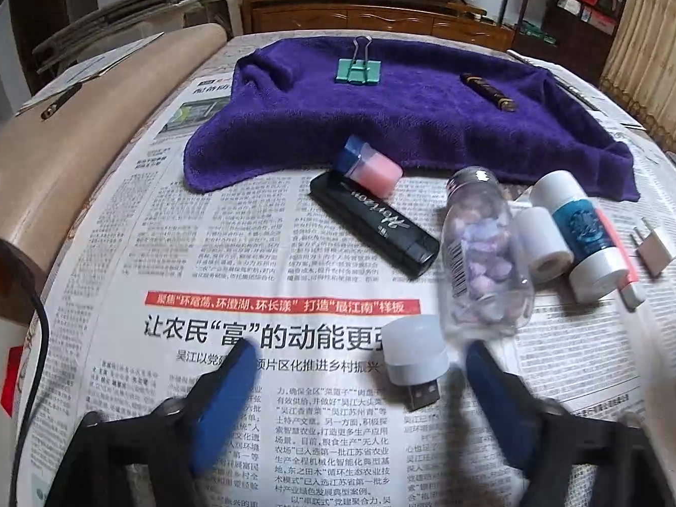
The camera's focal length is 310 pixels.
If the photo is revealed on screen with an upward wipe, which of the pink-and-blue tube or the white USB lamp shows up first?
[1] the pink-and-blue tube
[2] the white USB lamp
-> 2
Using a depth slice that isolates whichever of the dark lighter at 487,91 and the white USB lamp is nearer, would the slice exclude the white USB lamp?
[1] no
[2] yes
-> 1
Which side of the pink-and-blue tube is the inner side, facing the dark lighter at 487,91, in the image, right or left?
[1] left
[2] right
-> 2
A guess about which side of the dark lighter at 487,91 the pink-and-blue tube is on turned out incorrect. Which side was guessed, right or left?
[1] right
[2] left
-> 1
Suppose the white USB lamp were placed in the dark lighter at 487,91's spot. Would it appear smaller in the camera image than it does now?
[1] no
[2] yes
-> 2
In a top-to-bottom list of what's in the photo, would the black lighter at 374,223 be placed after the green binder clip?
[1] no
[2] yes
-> 2
